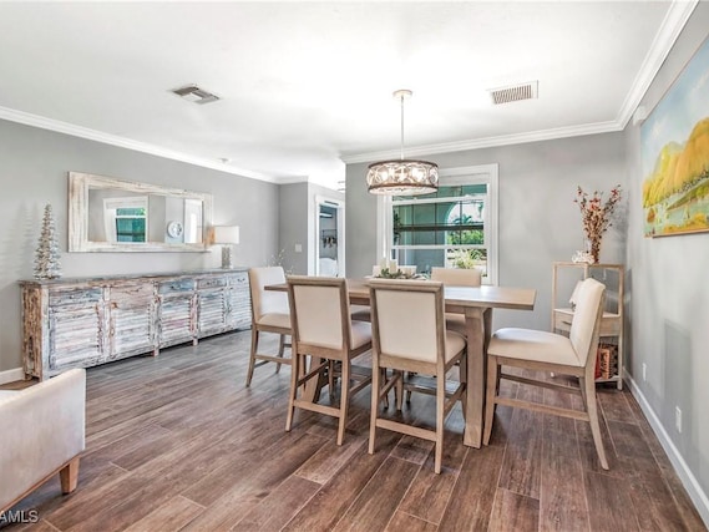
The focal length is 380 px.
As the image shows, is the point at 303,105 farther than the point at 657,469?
Yes

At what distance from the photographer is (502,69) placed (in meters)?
2.65

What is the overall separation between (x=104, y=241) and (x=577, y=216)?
5064mm

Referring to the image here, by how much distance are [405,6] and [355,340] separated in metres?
1.92

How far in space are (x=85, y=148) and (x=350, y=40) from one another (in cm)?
328

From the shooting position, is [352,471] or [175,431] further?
[175,431]

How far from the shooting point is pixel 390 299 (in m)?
2.14

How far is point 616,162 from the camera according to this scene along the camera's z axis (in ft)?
12.6

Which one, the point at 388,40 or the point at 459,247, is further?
the point at 459,247

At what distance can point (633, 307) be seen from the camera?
3.29m

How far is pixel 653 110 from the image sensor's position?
2.53 m

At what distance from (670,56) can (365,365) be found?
320 centimetres

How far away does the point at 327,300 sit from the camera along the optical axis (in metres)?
2.37

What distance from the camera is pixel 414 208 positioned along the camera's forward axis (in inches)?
193

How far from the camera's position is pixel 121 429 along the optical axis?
2.47m

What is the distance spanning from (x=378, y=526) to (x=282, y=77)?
2.79 metres

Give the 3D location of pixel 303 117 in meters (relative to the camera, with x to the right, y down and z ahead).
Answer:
(-0.48, -1.40, 3.61)

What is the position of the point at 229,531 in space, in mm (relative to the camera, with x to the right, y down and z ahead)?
(-518, 1102, 1585)

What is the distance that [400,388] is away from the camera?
271 centimetres

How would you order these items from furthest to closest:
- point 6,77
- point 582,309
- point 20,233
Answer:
1. point 20,233
2. point 6,77
3. point 582,309

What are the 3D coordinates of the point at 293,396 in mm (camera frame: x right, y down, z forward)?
(-398, 852, 2491)

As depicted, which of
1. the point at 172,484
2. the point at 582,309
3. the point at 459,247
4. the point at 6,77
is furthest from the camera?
the point at 459,247

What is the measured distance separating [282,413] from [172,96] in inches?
104
